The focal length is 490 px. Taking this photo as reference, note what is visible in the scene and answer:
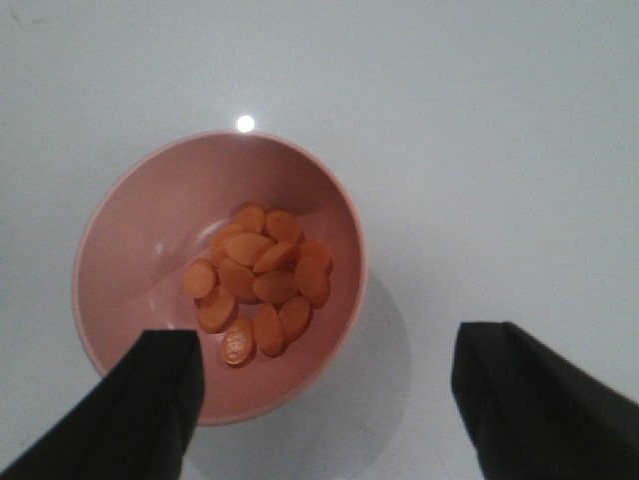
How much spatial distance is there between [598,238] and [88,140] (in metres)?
0.313

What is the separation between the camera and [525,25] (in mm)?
316

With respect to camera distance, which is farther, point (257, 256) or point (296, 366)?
point (257, 256)

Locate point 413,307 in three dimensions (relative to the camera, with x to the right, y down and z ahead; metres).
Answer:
(0.053, 0.043, 0.270)

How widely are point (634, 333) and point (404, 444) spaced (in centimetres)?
13.1

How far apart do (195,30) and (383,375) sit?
257mm

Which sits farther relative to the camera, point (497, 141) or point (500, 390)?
point (497, 141)

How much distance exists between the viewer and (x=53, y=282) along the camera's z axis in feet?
0.972

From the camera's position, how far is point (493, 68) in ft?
1.011

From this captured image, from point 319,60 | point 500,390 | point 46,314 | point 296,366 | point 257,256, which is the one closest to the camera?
point 500,390

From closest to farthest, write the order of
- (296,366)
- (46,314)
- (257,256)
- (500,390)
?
(500,390)
(296,366)
(257,256)
(46,314)

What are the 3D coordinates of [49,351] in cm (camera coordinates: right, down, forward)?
(-15.3, 7.0, 28.5)

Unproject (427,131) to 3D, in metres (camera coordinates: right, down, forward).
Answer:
(0.068, -0.059, 0.300)

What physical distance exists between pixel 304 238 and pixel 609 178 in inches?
6.93

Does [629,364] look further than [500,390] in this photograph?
Yes

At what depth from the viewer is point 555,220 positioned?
276 millimetres

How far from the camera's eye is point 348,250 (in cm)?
23.9

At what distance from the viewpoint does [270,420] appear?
0.857ft

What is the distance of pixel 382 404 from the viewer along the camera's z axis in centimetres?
25.7

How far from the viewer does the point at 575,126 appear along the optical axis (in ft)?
0.956

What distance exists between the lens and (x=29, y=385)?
0.280 metres

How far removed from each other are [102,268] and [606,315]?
26.0 centimetres

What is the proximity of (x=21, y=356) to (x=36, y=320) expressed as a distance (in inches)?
0.83
